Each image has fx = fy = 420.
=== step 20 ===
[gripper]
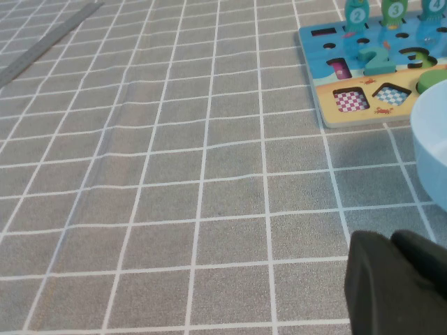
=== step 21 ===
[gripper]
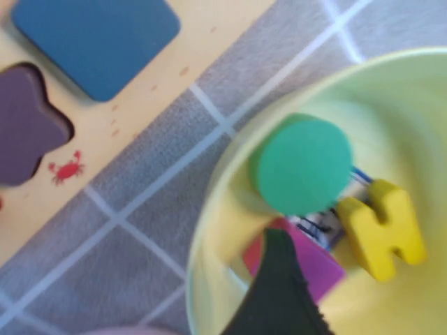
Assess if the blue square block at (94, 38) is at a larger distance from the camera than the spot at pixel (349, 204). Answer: No.
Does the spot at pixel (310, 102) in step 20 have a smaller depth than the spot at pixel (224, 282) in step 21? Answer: No.
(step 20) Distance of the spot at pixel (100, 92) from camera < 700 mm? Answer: Yes.
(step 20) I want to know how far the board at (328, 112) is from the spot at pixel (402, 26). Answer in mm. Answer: 169
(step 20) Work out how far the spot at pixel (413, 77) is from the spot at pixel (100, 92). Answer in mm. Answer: 304
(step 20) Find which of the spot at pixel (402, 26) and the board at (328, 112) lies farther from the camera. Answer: spot at pixel (402, 26)
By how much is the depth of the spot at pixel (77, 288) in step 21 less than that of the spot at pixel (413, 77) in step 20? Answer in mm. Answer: 218
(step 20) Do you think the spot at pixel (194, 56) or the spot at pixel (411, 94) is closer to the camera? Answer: spot at pixel (411, 94)
